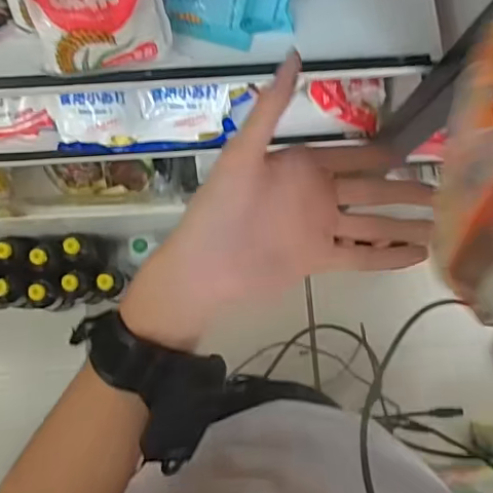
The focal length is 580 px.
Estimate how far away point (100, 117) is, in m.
0.796
